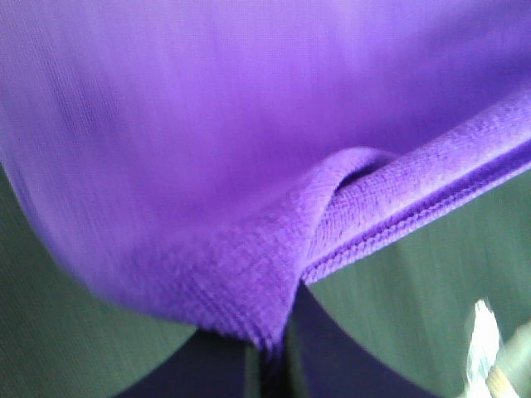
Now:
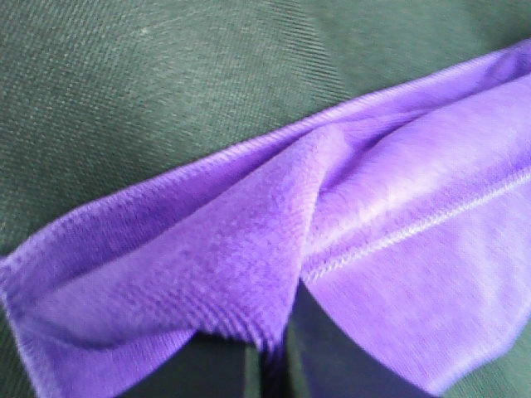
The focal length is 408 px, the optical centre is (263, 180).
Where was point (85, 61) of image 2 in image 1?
out of view
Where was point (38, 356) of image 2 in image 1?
out of view
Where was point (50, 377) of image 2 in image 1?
out of view
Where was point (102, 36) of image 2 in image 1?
out of view
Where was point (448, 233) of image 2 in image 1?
out of view
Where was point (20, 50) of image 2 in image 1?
out of view
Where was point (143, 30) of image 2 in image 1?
out of view
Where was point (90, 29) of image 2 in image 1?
out of view
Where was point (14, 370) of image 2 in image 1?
out of view
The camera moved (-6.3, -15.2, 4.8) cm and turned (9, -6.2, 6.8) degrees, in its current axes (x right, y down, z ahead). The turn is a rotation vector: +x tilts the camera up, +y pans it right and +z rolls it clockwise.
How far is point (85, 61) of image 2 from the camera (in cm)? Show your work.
Match in image 1: out of view, so can't triangulate
Estimated depth ≈ 15.2 cm
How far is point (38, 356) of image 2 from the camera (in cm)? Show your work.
Match in image 1: out of view, so can't triangulate
Estimated depth ≈ 12.6 cm
